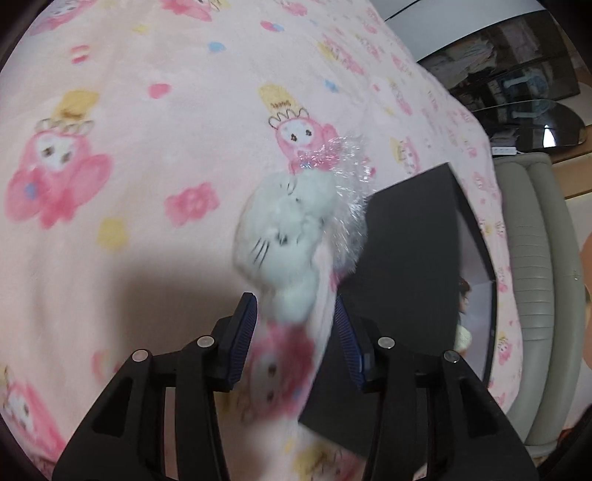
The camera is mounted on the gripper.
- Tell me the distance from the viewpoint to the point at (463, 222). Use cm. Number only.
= 21.3
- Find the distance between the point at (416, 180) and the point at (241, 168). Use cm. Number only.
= 15.4
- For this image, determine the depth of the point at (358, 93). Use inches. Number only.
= 10.0
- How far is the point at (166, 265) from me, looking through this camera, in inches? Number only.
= 4.3
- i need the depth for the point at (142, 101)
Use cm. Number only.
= 10.7
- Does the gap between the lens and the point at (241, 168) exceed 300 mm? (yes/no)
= No.
